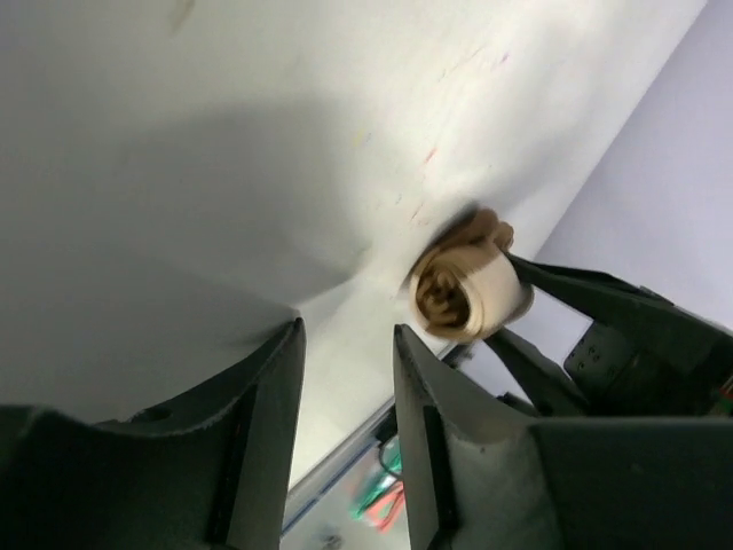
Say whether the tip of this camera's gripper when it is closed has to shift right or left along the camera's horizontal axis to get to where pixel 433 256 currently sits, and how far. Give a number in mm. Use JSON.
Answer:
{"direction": "right", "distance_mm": 38}

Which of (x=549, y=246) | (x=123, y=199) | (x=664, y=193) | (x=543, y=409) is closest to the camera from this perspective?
(x=123, y=199)

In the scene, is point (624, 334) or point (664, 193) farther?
point (664, 193)

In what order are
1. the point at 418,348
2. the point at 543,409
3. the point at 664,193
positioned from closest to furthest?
the point at 418,348, the point at 543,409, the point at 664,193

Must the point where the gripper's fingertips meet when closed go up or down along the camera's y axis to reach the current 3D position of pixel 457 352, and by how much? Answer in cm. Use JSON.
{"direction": "down", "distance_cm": 7.1}

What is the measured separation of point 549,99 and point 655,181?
0.442m

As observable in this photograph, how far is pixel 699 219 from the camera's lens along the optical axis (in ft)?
1.818

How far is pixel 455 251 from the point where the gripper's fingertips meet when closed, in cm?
8.0

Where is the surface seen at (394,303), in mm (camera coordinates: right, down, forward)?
(15, 13, 228)

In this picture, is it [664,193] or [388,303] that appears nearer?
[388,303]

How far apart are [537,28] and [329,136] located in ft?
0.349

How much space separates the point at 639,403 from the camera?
0.192 meters

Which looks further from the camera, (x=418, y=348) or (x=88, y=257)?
(x=418, y=348)

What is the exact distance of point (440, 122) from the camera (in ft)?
0.470

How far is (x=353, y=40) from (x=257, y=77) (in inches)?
0.95

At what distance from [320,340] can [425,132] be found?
8.8cm

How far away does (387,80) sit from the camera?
0.349ft

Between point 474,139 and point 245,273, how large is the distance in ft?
0.368

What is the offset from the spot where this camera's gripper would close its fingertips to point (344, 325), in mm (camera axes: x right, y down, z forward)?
(-3, 3, 41)

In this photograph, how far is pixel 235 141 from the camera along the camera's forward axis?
0.081 metres

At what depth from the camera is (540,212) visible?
443mm

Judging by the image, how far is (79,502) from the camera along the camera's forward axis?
0.132 feet

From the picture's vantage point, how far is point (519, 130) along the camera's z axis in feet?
0.714

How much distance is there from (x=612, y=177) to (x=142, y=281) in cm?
64.3

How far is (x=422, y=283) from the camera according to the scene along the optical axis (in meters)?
0.209

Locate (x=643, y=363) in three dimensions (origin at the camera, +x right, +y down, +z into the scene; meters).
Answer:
(0.125, 0.039, 0.200)

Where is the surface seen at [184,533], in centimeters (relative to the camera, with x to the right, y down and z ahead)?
(-2.5, 3.6, 6.2)
